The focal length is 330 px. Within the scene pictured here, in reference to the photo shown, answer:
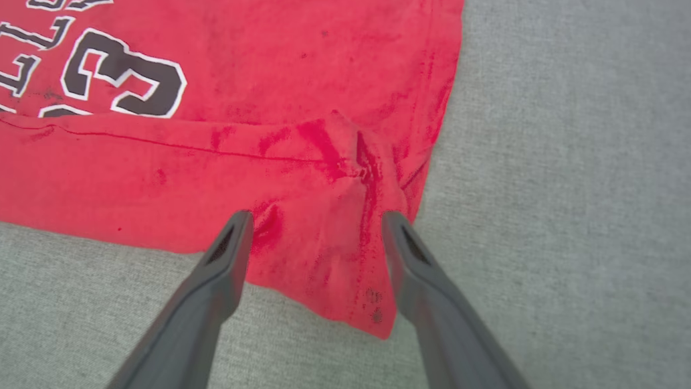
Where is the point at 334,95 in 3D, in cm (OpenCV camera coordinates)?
(-0.6, -5.2, 17.4)

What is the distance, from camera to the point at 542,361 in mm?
144

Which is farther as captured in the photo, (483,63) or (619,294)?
(483,63)

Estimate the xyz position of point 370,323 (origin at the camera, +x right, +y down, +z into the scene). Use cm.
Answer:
(1.1, 5.5, 14.0)

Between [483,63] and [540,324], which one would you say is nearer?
[540,324]

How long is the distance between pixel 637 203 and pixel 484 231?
0.076 m

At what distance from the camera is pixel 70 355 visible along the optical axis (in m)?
0.139

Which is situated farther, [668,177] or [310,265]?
[668,177]

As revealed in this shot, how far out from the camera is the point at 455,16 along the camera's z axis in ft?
0.645

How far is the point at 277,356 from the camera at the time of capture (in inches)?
5.53

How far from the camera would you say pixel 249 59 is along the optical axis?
0.182m

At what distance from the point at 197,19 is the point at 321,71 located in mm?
87

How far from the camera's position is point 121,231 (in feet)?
0.499

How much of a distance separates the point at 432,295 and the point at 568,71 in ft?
0.573

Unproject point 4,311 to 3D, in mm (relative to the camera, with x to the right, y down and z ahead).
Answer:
(-175, 60, 143)

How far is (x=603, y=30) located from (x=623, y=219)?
0.114 m

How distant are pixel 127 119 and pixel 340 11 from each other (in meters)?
0.136

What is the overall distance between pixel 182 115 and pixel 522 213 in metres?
0.178

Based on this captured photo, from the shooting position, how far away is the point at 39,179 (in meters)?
0.154

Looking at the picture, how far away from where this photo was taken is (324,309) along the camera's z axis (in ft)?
0.455

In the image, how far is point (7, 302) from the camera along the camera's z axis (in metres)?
0.144
